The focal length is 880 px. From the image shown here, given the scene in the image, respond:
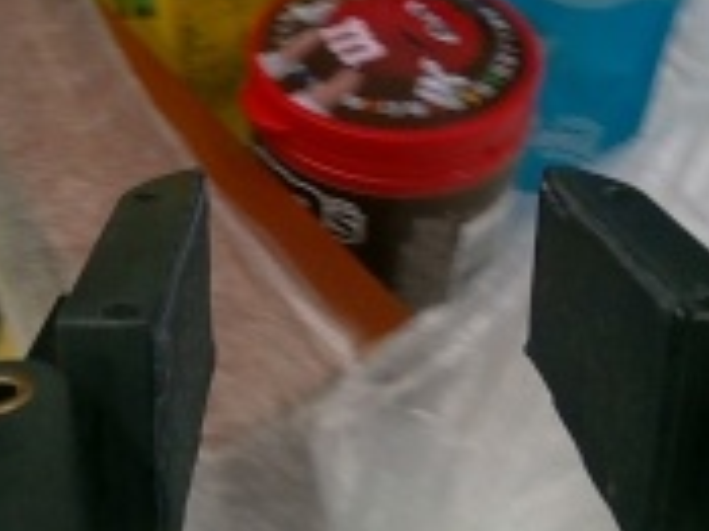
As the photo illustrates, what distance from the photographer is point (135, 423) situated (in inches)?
2.89

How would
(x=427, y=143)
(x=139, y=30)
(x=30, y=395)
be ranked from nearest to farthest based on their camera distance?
1. (x=30, y=395)
2. (x=427, y=143)
3. (x=139, y=30)

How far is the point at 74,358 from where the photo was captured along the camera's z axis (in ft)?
0.234

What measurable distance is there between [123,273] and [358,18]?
0.128m

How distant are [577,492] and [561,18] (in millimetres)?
111

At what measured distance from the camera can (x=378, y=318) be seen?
0.540 ft

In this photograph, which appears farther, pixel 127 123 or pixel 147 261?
pixel 127 123

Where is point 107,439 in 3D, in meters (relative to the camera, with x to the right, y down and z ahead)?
(-0.021, 0.014, 0.074)

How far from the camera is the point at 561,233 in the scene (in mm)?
98

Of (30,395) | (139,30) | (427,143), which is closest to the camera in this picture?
(30,395)

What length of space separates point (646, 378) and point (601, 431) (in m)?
0.012

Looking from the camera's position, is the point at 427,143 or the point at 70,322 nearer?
the point at 70,322

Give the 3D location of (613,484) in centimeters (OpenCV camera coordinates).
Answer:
(2.5, 2.1, 8.8)

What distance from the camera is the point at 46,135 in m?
0.192

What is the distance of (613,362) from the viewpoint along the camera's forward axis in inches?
3.43

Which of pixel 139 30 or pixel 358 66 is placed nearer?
pixel 358 66

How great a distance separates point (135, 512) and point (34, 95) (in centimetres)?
14.8

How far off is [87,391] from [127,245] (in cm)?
1.7

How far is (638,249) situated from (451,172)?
0.093 m

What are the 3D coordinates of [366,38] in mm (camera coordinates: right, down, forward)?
(2, -49, 187)

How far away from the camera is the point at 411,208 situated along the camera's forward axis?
18.0 centimetres

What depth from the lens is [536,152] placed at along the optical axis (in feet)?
0.789

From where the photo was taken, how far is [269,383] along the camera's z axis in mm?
155
